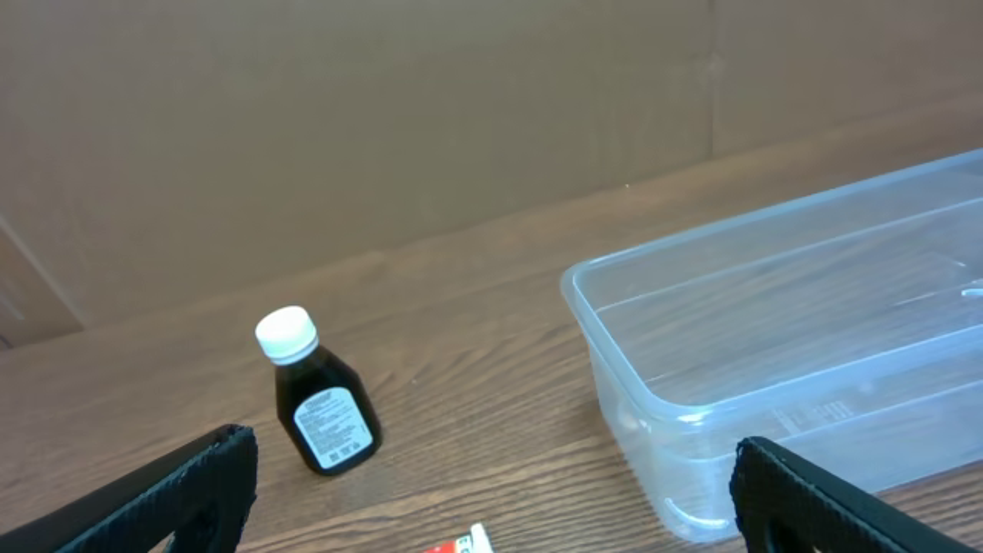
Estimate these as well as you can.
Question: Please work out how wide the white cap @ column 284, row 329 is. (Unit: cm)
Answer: Probably around 3.0 cm.

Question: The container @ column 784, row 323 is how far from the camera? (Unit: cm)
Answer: The depth is 34.9 cm.

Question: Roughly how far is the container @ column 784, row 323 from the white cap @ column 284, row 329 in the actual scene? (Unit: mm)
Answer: 328 mm

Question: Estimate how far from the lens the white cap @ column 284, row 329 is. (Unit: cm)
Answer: Estimated at 27.6 cm.

